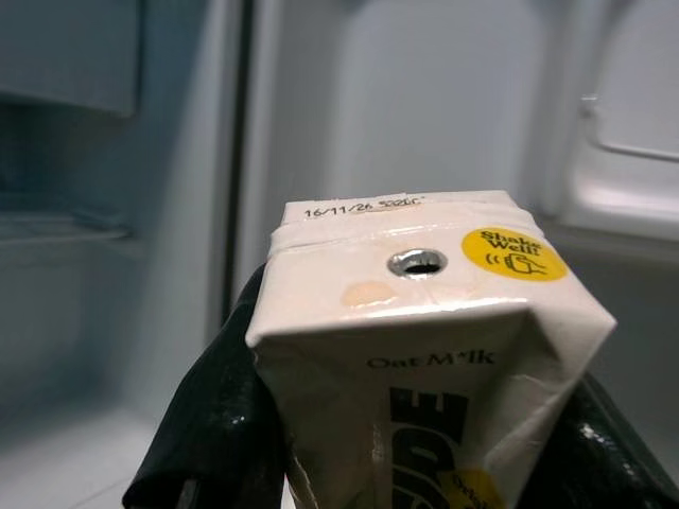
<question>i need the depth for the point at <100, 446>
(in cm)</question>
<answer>35.7</answer>
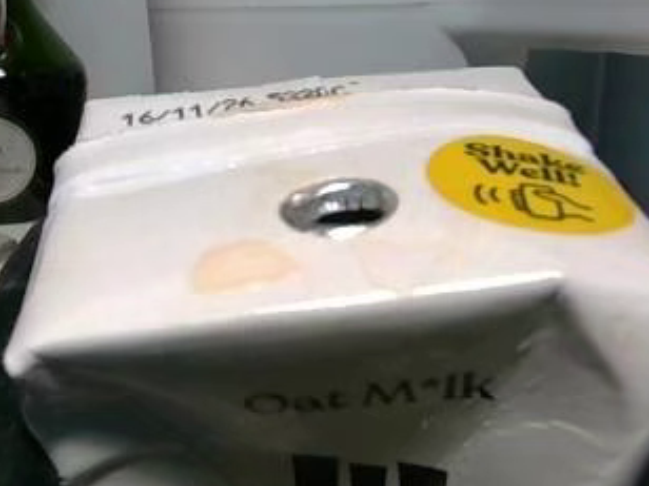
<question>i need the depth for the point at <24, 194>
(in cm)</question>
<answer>47.4</answer>
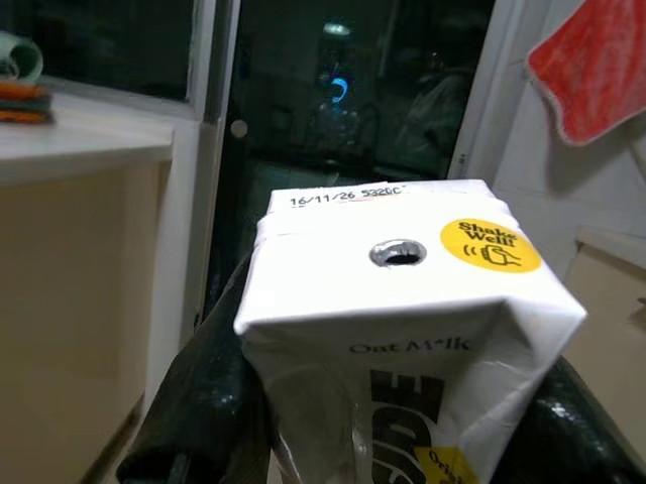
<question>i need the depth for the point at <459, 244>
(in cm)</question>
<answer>6.1</answer>
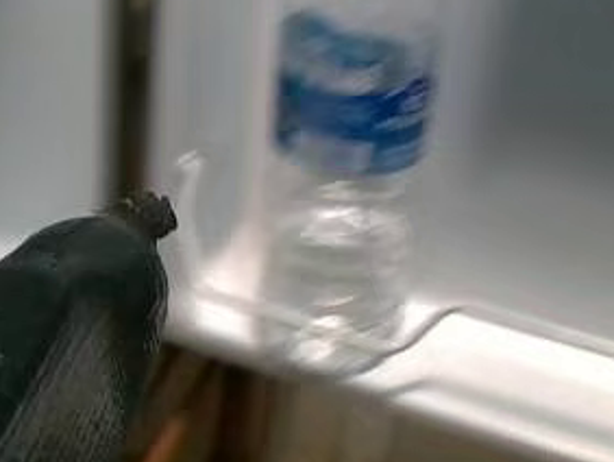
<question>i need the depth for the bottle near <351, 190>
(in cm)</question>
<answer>36.9</answer>
